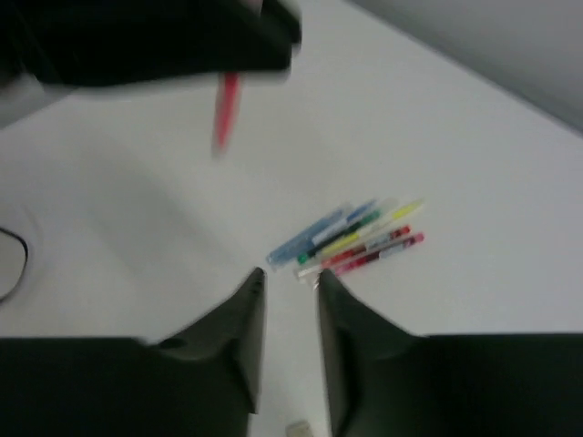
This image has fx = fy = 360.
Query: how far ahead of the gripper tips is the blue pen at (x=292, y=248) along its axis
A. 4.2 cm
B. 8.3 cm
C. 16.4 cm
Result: C
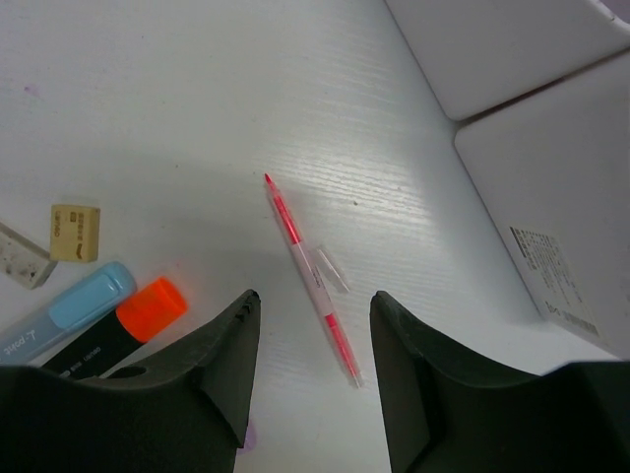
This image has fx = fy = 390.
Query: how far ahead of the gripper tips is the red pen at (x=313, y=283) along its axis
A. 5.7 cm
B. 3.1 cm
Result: A
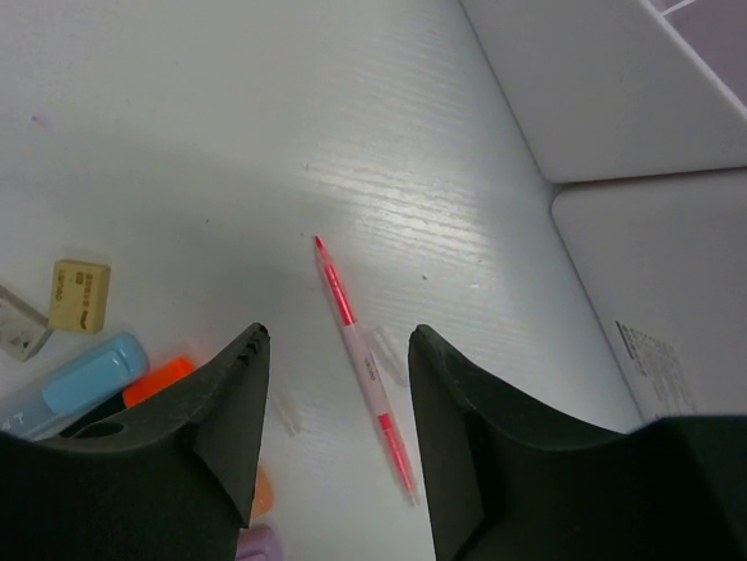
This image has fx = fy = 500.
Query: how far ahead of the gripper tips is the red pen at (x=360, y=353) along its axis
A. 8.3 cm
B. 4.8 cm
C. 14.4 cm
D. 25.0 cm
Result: B
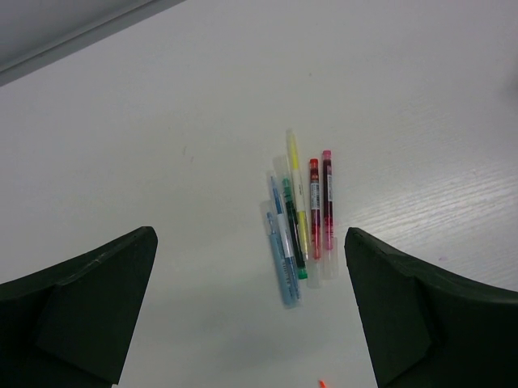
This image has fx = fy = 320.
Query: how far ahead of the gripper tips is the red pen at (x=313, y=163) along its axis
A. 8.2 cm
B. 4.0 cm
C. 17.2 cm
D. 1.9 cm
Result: C
